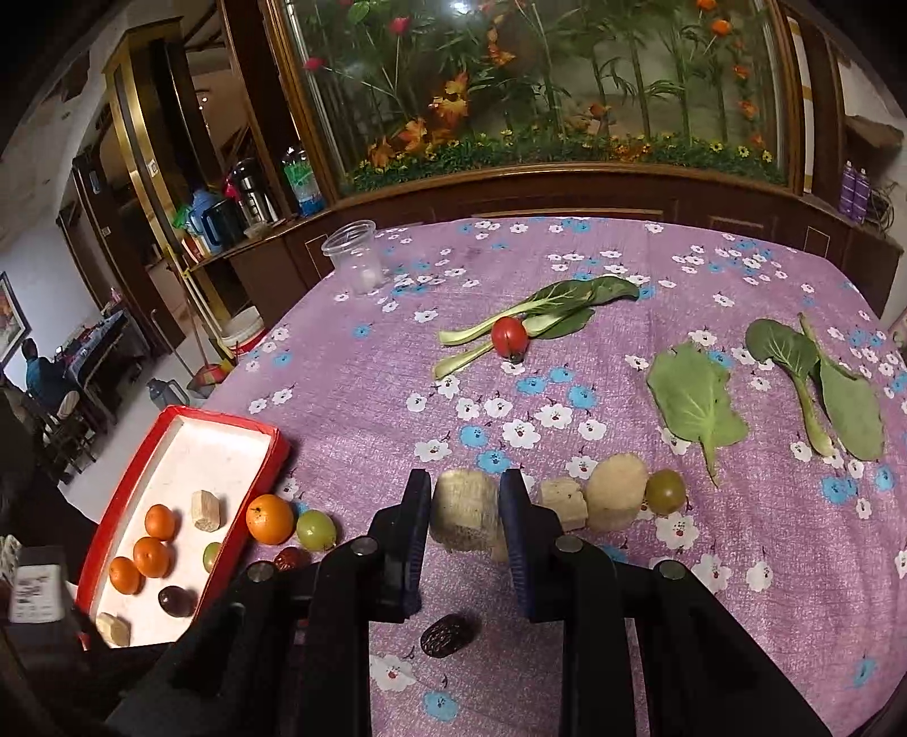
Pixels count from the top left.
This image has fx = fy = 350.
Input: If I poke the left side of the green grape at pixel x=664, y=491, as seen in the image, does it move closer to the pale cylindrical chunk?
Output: no
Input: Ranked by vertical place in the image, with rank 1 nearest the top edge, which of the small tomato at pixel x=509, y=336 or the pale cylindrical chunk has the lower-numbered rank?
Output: the small tomato
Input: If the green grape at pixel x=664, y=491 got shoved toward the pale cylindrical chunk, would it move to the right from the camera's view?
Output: no
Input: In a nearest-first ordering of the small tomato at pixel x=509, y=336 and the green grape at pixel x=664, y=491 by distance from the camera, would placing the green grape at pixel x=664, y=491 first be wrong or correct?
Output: correct
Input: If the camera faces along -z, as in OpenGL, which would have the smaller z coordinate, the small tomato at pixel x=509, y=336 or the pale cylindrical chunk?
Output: the small tomato
